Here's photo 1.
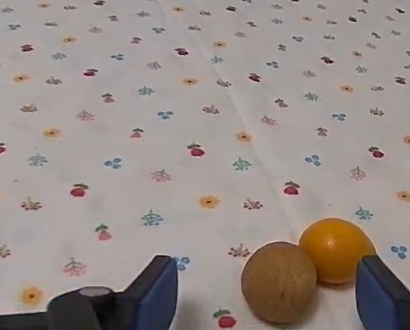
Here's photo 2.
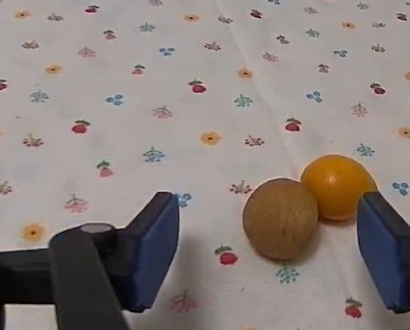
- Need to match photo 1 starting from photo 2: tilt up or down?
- Up.
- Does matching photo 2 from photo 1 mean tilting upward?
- No.
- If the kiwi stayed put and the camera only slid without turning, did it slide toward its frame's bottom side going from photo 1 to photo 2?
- Yes.
